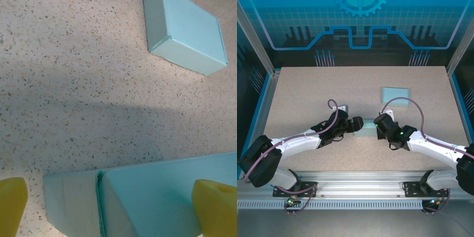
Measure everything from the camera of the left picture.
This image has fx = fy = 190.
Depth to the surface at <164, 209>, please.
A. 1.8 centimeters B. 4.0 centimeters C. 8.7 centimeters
C.

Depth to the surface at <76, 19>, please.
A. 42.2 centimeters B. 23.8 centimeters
B.

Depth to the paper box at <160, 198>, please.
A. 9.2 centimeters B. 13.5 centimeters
A.

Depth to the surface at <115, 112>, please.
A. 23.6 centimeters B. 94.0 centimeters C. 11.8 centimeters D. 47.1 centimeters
A.

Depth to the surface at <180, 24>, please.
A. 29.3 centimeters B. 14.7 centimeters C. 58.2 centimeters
A.

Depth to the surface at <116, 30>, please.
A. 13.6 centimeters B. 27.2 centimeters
B.

